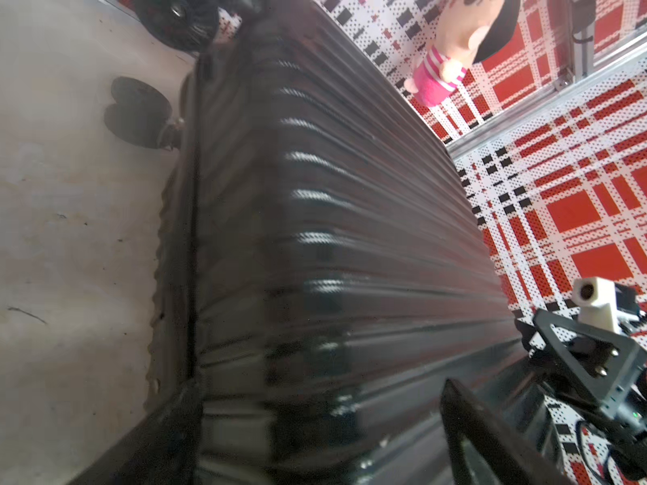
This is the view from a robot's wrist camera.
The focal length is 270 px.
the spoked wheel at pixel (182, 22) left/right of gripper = left
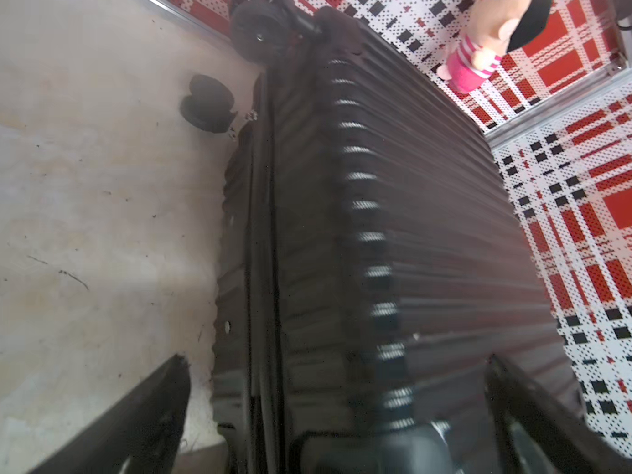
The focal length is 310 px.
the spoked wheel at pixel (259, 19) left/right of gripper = left
